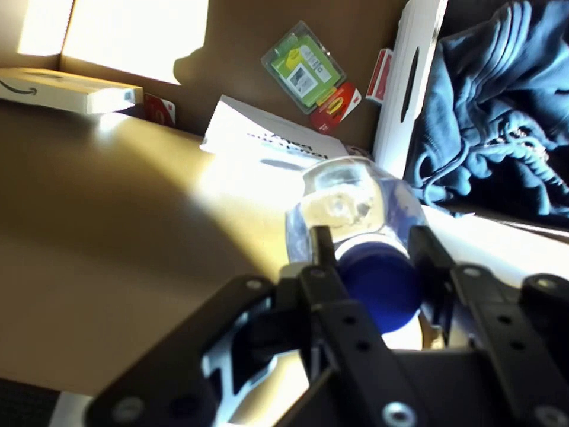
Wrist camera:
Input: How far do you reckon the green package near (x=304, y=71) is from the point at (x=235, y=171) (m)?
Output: ~0.281 m
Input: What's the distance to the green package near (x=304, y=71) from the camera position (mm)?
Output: It's roughly 739 mm from the lens.
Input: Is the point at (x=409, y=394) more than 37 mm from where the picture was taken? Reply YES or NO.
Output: YES
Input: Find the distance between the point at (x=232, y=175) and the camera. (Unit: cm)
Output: It's about 54.5 cm away.
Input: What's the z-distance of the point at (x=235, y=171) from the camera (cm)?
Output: It's roughly 55.4 cm from the lens.
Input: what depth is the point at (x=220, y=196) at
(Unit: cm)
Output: It's about 49.9 cm away.
